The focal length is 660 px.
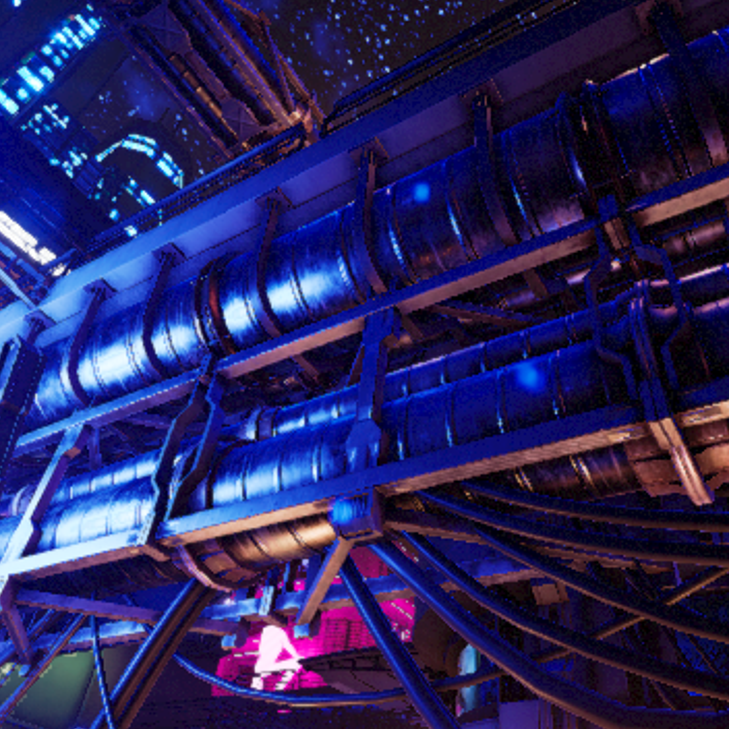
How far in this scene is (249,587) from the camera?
848 centimetres

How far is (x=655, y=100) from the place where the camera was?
5.89 meters

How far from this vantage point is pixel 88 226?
5113 centimetres

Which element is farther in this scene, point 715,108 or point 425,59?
point 425,59

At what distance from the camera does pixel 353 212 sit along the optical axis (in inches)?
302

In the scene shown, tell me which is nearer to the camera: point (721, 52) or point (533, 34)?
point (721, 52)

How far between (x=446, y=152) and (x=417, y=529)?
4699mm

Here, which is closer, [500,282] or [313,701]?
[313,701]

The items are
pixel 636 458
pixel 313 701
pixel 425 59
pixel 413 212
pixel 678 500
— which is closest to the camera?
pixel 636 458

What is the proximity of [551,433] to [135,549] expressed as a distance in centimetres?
453

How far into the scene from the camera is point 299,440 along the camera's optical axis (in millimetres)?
6922

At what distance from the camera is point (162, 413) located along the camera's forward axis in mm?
9950

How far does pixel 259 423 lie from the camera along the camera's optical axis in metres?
8.67

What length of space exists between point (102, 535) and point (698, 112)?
7.68 meters

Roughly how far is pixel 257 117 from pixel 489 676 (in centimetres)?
1591

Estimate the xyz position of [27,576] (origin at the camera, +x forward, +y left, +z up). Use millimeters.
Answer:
(7919, 3850, -2409)

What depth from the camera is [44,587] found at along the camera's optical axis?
8.67m

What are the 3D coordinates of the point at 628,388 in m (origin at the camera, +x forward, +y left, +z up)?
(4.75, -1.92, -0.16)

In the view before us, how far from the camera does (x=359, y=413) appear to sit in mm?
6176

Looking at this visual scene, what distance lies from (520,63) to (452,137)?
119 cm

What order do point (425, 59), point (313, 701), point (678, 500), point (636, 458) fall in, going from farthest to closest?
point (425, 59), point (678, 500), point (313, 701), point (636, 458)

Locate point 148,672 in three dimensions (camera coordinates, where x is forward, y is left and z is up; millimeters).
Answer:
(7500, 2334, -3314)

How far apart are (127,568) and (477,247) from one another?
5.42 metres
